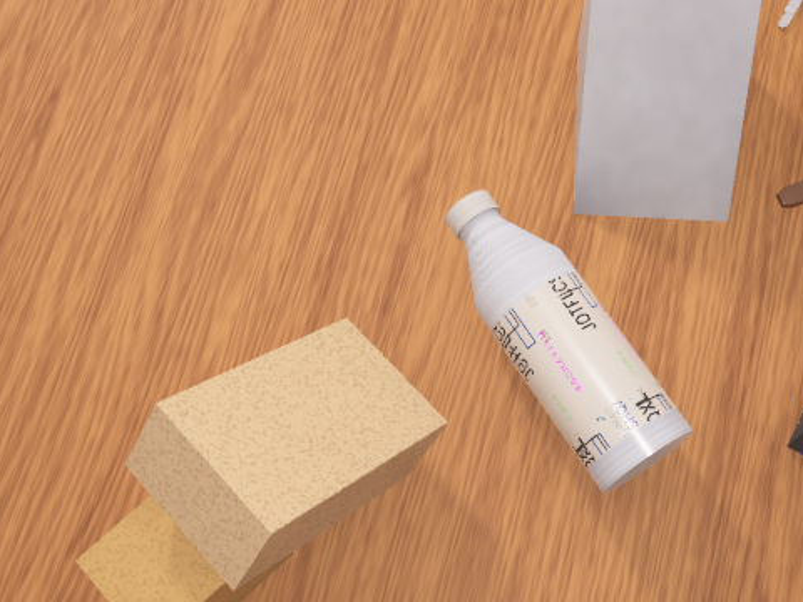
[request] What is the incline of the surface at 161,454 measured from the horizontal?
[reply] ~49 deg
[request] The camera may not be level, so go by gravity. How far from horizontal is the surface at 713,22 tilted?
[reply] ~47 deg
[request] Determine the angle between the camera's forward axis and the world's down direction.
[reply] ~20 deg
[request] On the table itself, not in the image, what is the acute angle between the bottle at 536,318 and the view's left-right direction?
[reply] ~58 deg
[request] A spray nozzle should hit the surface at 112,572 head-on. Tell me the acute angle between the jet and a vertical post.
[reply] ~0 deg
